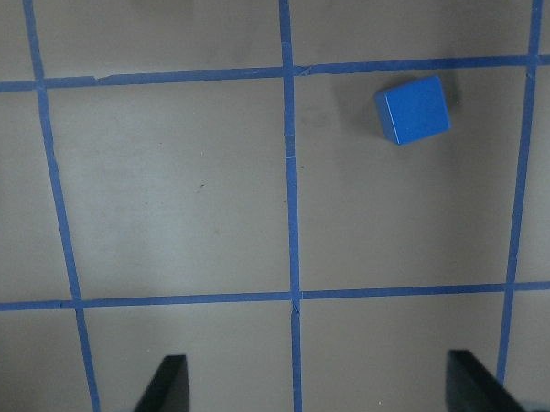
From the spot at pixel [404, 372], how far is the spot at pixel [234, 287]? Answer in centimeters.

Estimated: 22.6 centimeters.

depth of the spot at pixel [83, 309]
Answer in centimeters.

Estimated at 48.9 centimeters.

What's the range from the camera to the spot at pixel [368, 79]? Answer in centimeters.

The spot at pixel [368, 79] sits about 41.6 centimeters away.

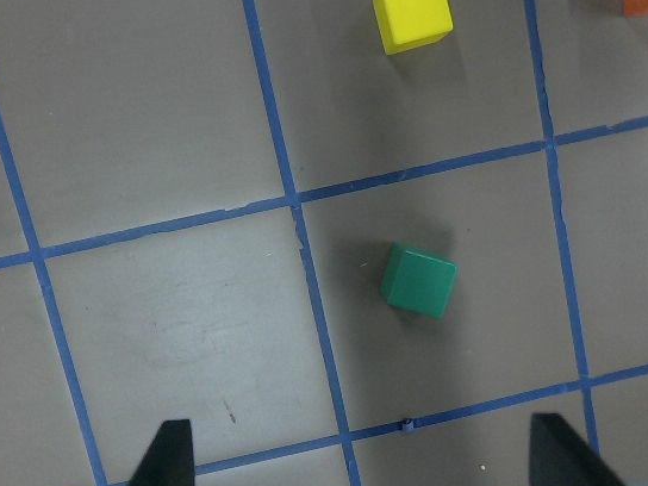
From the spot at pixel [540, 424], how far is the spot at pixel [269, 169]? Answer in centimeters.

Estimated: 39.3 centimeters.

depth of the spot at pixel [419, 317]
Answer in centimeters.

Estimated at 53.2 centimeters.

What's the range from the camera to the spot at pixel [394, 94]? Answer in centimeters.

The spot at pixel [394, 94] sits about 49.6 centimeters away.

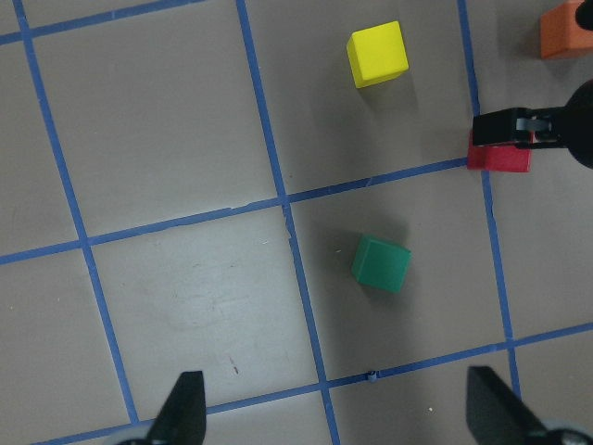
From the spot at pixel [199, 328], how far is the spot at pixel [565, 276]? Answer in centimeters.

Estimated: 46.0 centimeters.

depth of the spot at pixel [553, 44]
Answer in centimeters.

Estimated at 47.1 centimeters.

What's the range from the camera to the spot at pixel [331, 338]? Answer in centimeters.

The spot at pixel [331, 338] sits about 53.5 centimeters away.

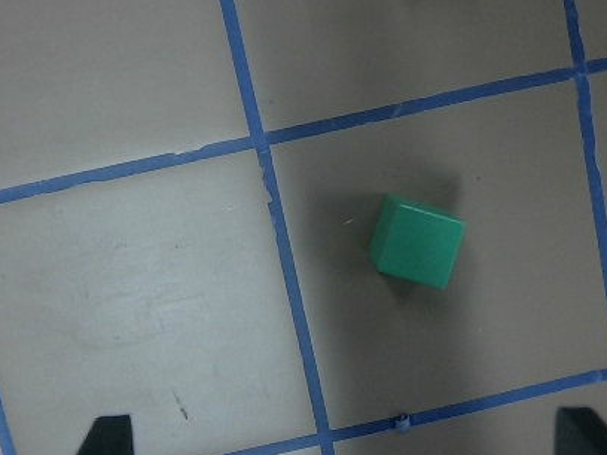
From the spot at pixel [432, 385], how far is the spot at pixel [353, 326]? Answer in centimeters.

Estimated: 8.0 centimeters.

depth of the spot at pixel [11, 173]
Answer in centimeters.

Estimated at 49.9 centimeters.

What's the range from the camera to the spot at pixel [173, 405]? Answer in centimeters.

The spot at pixel [173, 405] sits about 54.4 centimeters away.

